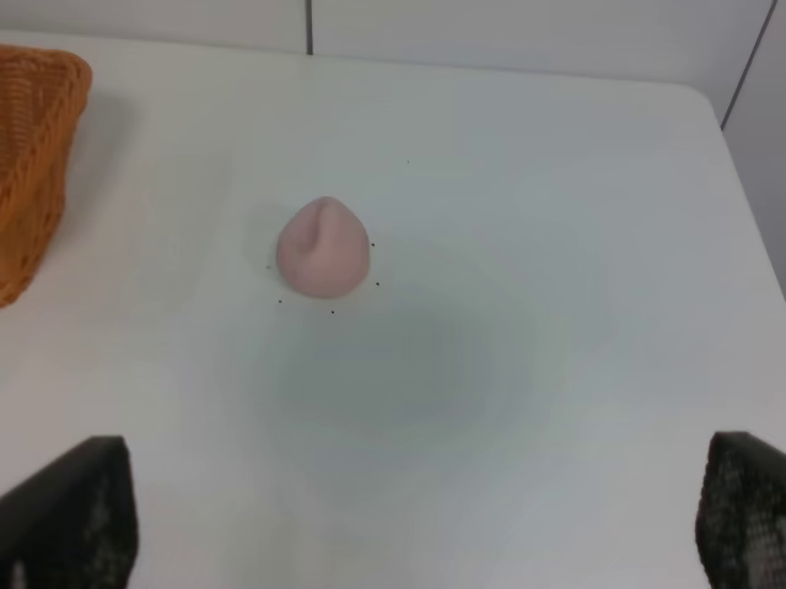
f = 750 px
> For a two-finger grasp, how wide is the peach @ (323, 247)?
A. 6.4 centimeters
B. 13.5 centimeters
A
> Using depth, how far is the peach @ (323, 247) from the basket @ (31, 160)?
A. 18.0 centimeters
B. 5.6 centimeters
C. 10.1 centimeters
A
> Estimate how far from the lens the basket @ (31, 160) is.
A. 45.0 centimeters
B. 66.0 centimeters
A
